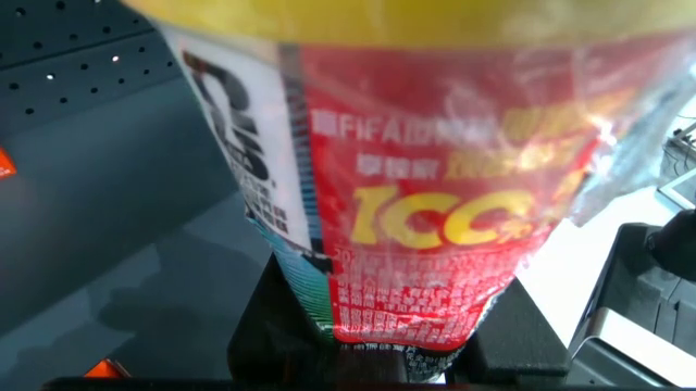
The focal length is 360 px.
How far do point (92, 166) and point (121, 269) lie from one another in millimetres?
96

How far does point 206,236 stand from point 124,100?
16.5 cm

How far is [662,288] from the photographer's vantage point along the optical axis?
445 mm

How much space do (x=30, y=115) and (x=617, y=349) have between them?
60.3 centimetres

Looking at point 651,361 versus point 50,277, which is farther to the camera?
point 651,361

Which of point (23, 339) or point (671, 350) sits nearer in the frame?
point (23, 339)

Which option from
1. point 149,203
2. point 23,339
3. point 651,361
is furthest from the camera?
point 651,361

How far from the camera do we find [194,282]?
9.88 inches

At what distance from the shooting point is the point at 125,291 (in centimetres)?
23.3

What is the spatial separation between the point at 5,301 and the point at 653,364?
57.1 cm

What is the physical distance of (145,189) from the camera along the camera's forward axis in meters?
0.28

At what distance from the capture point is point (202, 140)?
1.085ft

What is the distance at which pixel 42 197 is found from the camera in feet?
0.83

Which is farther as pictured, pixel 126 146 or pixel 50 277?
pixel 126 146

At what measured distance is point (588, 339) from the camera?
40.2cm

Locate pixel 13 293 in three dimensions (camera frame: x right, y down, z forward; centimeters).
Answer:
(-20.2, 5.9, 21.2)

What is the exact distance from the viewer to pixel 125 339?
0.22 meters

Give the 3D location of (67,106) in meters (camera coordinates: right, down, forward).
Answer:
(-0.233, -0.075, 0.292)

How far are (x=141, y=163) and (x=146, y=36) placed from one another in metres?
0.11

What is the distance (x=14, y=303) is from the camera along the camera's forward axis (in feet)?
0.69

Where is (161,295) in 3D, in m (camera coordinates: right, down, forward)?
(-0.126, 0.067, 0.239)

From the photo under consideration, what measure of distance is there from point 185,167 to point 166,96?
0.09 m

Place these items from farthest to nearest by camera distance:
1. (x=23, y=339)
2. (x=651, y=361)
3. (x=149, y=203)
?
(x=651, y=361) > (x=149, y=203) > (x=23, y=339)
